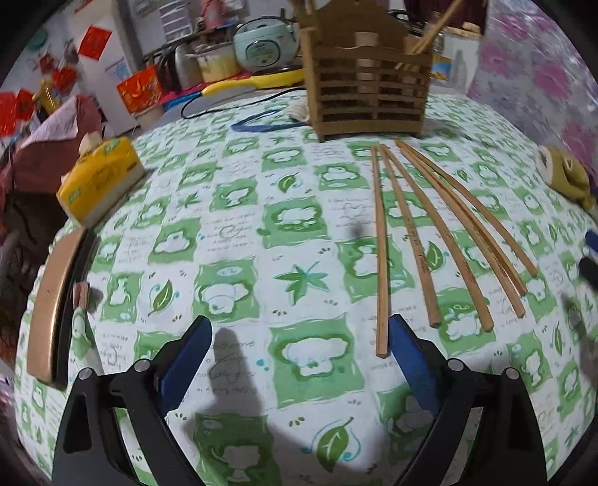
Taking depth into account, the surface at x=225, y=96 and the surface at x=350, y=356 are 615 mm apart.
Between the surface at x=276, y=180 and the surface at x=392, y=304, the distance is 142 mm.
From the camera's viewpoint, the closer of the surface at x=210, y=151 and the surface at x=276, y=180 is the surface at x=276, y=180.
